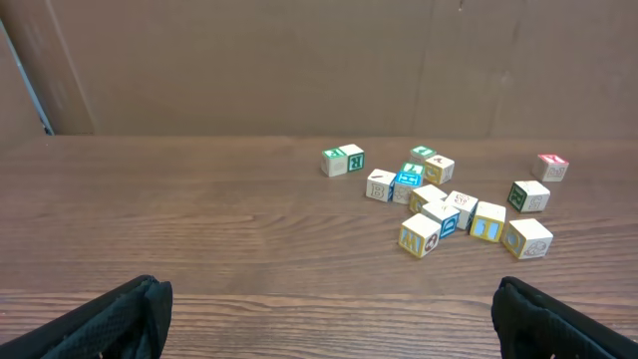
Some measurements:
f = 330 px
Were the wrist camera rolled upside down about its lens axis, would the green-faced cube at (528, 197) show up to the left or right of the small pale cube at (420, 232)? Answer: left
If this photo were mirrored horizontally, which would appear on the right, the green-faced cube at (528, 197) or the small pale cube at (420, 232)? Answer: the small pale cube
